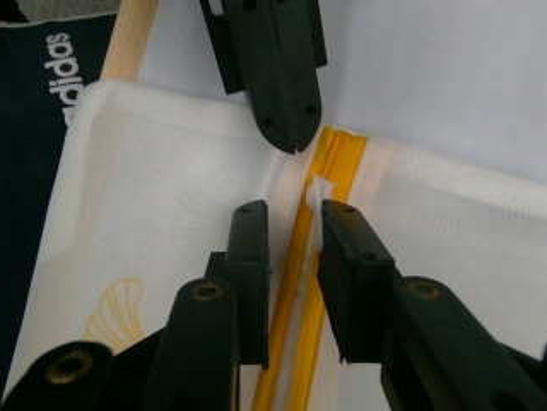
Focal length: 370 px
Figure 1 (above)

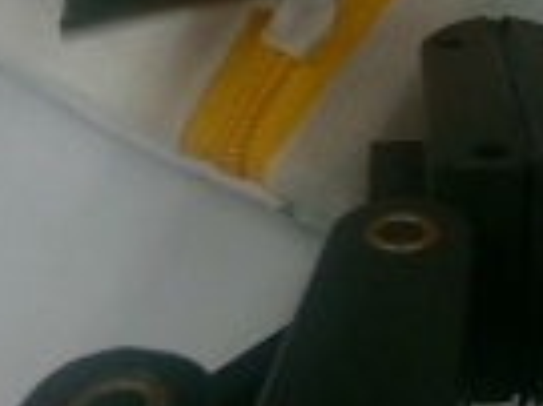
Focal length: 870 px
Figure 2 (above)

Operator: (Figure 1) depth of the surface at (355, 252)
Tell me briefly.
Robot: Somewhere near 7.0 centimeters.
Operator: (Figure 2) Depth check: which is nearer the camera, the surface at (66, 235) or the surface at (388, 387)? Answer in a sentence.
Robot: The closer one is the surface at (388, 387).
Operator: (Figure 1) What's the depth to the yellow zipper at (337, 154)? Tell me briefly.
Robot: About 11.2 centimeters from the camera.
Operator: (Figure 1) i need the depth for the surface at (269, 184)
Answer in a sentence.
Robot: That's 11.4 centimeters.
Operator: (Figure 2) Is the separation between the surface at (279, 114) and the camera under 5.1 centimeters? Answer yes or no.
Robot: No
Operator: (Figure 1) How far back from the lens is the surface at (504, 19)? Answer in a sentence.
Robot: The depth is 11.7 centimeters.
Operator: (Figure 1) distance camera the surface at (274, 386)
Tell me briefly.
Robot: Roughly 11.5 centimeters.
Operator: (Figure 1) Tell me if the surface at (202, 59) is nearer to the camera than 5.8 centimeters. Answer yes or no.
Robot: No
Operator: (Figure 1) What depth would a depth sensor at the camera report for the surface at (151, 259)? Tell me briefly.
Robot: Roughly 11.4 centimeters.
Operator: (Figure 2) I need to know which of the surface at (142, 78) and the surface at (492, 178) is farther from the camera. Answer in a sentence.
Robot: The surface at (142, 78) lies farther out.
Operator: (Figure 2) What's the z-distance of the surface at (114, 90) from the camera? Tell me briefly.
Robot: Depth: 12.3 centimeters.
